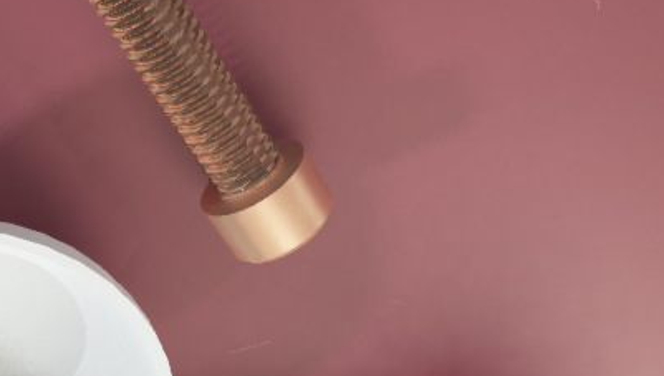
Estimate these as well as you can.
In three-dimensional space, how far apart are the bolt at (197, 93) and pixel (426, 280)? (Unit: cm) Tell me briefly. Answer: roughly 9.9cm
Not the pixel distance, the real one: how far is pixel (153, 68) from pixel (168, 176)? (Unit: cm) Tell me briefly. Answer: Best guess: 4.6cm.
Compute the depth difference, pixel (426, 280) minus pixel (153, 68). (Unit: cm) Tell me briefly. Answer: Something like 6.5cm.
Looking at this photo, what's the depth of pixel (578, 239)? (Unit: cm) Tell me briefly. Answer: That's 32.8cm.
